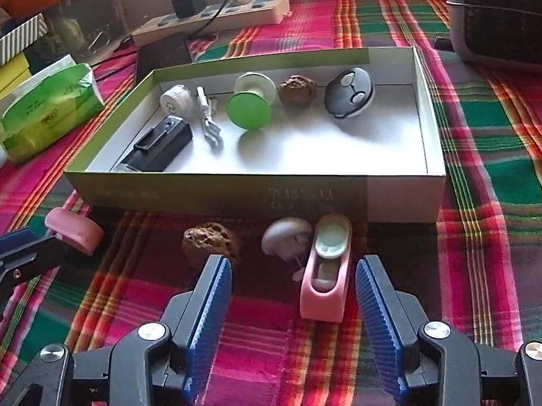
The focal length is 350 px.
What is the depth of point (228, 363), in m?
0.137
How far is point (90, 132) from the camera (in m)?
0.324
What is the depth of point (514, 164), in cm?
18.9
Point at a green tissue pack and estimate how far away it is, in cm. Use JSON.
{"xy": [65, 99], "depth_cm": 31.3}
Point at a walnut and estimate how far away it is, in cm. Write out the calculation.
Location: (297, 92)
Edge pixels: (278, 88), (315, 93)
Apparent size = √((315 - 278)² + (93 - 88)²) = 37 px
True size ≈ 2.8 cm
Distance = focal length × true size / apparent size = 350 × 2.8 / 37 = 26.5 cm
